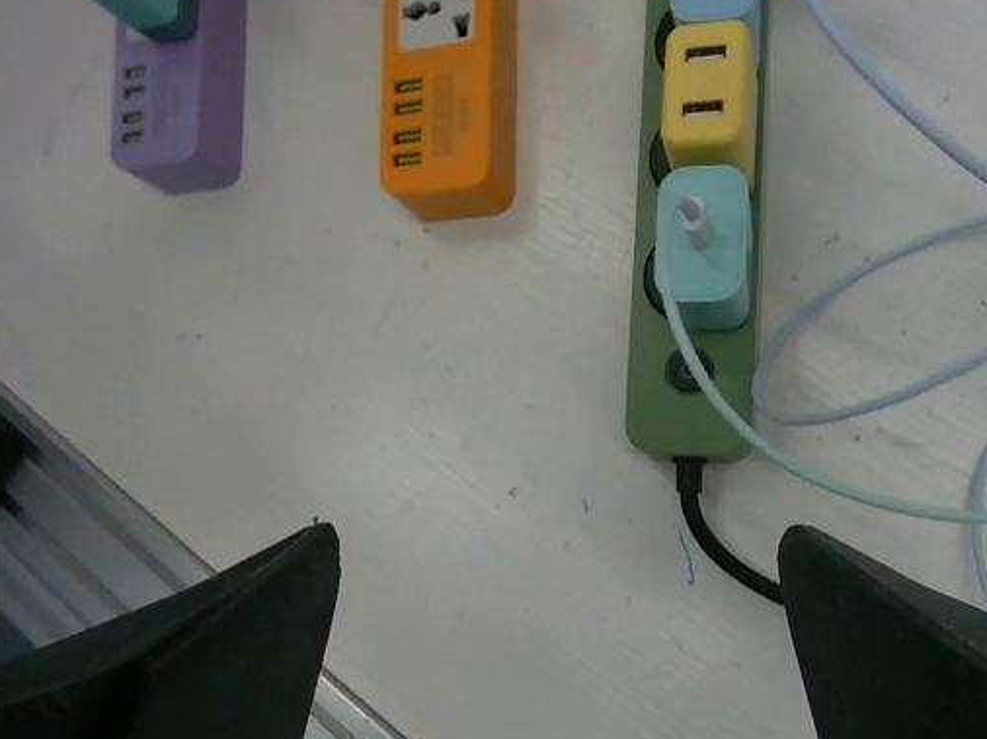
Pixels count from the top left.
Query: The yellow plug at pixel (709,78) would vanish from the frame earliest under a pan in which direction, left or right?
1. left
2. right
Result: 1
Query: In a coordinate system for this image where y increases upward, would the green power strip get a lower y value than the teal plug at pixel (703,246)?
1. yes
2. no
Result: 1
Query: Sweeping sideways from the photo's centre, which direction gets you to the teal plug at pixel (703,246) before you hit the edge, left or right?
1. right
2. left
Result: 1
Query: If this photo were flipped upside down, would the yellow plug at pixel (709,78) appear below the green power strip?
1. no
2. yes
Result: 2
Query: Would an arrow drawn from the gripper pointing away from the teal plug at pixel (703,246) aim to the right or left?
1. left
2. right
Result: 1
